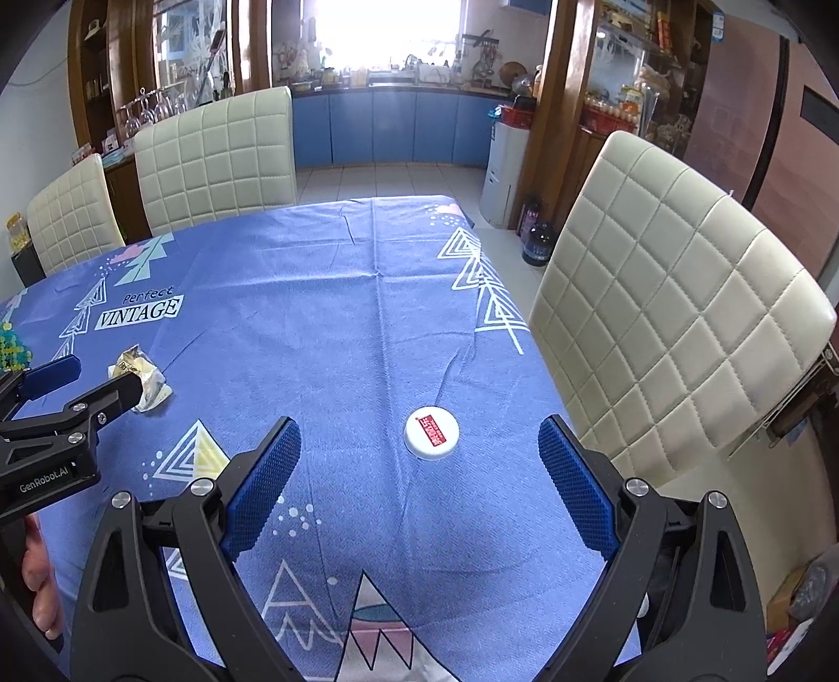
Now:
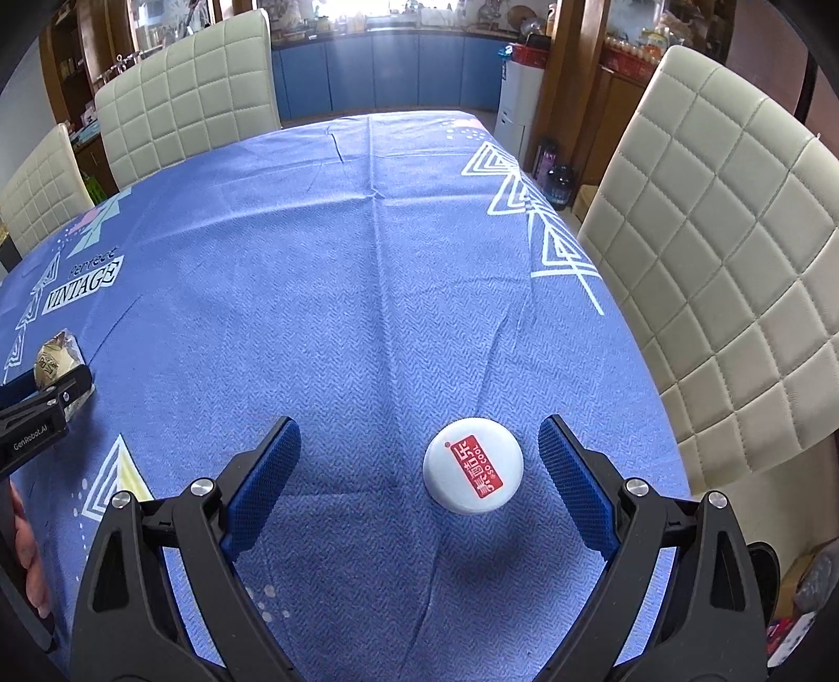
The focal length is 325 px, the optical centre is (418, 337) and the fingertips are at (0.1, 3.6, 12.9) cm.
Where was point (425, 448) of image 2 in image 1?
[404, 423]
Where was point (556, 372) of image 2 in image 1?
[484, 387]
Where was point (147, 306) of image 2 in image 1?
[214, 336]
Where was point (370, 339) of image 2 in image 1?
[375, 366]
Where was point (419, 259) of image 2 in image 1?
[405, 320]
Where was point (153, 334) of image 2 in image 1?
[224, 356]
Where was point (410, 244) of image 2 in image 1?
[400, 309]
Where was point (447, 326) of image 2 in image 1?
[420, 360]
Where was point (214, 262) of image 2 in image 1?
[267, 312]
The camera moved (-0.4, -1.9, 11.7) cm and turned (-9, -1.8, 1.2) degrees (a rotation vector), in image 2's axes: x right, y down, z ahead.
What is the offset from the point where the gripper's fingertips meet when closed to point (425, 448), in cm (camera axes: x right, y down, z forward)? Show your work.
In image 1: (404, 423)
Lens distortion: small
With the camera's turn undone = (404, 423) rotated by (9, 1.8, -1.2) degrees = (416, 370)
Parallax in y = 370 - 448 = -78 px
Pixels from centre = 370 - 337 = 33 px
Depth = (focal length * move down - pixels from centre * move ahead) / parallax = (325 * (-1.9) - 33 * 11.7) / (-78) = (-617.5 - 386.1) / (-78) = -1003.6 / (-78) = 12.9 cm
Right of the camera ≈ 0.3 cm
Down from the camera ≈ 4.6 cm
From the fingertips = (right, down, depth) - fingertips = (0.3, 4.6, 12.9) - (0.1, 3.6, 12.9) = (0.2, 1.0, 0.0) cm
Would the fingertips close on that exact spot? yes
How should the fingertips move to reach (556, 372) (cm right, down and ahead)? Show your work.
In image 1: (484, 387)
Lens distortion: too large to triangulate
Depth by eye ≈ 15.0 cm
Right of the camera ≈ 6.8 cm
Down from the camera ≈ 1.7 cm
From the fingertips = (right, down, depth) - fingertips = (6.8, 1.7, 15.0) - (0.1, 3.6, 12.9) = (6.7, -1.9, 2.1) cm
Would the fingertips close on that exact spot? no
